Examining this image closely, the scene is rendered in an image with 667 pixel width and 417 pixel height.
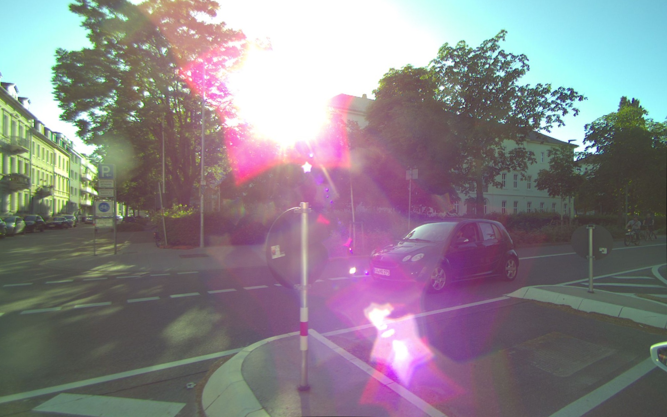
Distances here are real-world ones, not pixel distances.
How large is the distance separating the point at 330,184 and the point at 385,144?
19.7ft

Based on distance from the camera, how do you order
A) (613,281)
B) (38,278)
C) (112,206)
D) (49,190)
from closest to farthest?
(613,281), (38,278), (112,206), (49,190)

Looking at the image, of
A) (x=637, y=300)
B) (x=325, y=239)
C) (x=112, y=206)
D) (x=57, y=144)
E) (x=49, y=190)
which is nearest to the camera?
(x=325, y=239)

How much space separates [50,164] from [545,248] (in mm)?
64308

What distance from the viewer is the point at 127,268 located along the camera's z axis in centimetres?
982

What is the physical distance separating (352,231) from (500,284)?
289 inches

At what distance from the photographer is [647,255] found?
12377 mm

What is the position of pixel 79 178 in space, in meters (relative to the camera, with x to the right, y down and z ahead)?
(-54.06, -6.56, 71.89)

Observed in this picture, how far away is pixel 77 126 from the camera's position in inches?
740

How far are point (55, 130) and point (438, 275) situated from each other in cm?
7834

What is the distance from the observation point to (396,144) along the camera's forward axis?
85.8 ft

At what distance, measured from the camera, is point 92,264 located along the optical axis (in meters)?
10.4

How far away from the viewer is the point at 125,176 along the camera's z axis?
26.0 m

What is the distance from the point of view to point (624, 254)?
12782 millimetres

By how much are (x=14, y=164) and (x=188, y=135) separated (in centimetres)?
3372

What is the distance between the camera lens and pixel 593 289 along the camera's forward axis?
19.3 ft

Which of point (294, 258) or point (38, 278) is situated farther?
point (294, 258)

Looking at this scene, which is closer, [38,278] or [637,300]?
[637,300]

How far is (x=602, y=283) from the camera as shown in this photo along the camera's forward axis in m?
7.32

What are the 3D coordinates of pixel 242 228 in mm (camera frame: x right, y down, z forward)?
(-4513, 798, 16550)

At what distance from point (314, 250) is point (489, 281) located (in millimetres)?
5949

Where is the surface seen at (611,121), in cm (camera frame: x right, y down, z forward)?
(2159, -672, 2677)

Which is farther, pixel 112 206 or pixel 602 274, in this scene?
pixel 112 206
